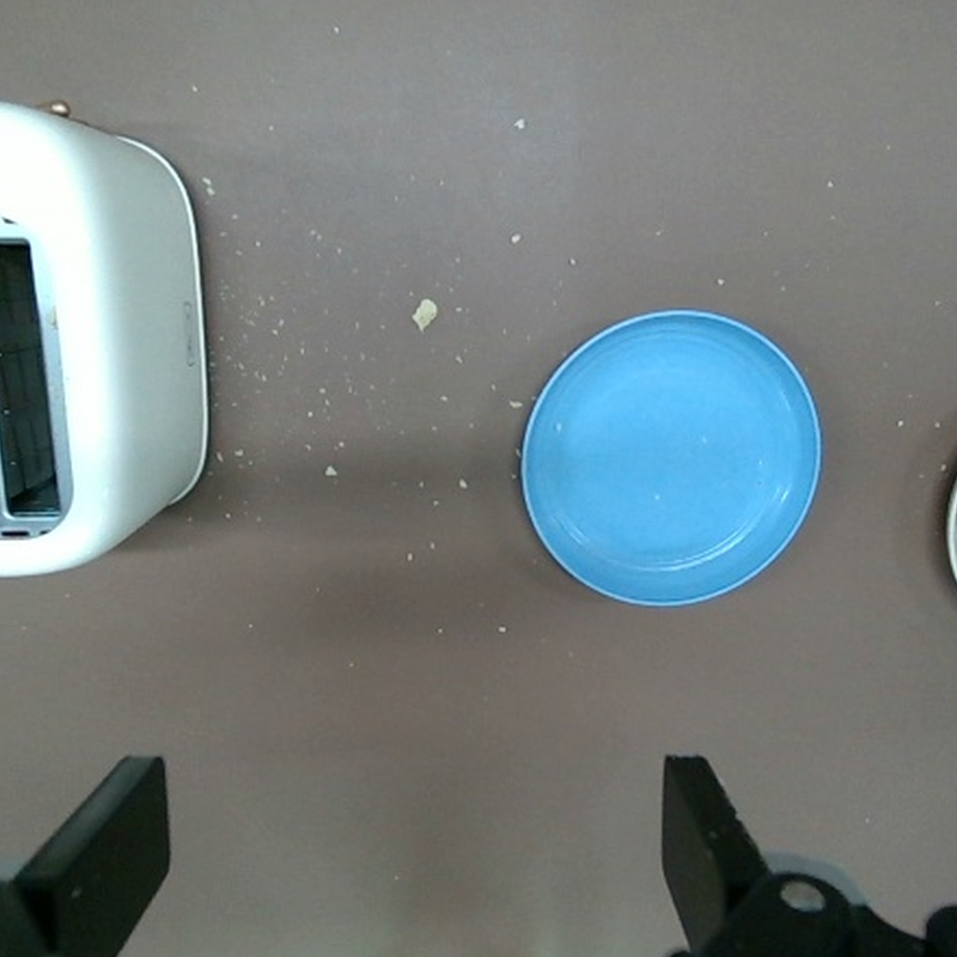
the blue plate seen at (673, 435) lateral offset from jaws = 147 mm right
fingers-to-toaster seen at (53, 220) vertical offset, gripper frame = 149 mm up
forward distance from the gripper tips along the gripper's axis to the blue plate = 411 mm
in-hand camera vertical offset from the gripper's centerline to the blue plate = 41 mm up
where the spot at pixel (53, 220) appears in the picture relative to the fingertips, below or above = above
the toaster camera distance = 375 mm
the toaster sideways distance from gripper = 178 mm left
